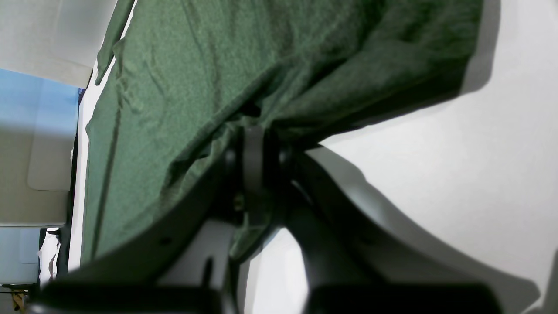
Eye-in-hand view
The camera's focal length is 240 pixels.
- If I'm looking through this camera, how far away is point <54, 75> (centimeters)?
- I'd estimate 62.7 cm.
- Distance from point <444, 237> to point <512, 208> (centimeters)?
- Looks like 1.9 cm.
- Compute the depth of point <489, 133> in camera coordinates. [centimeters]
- 7.0 cm from the camera.
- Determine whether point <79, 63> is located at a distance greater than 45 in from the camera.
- No.
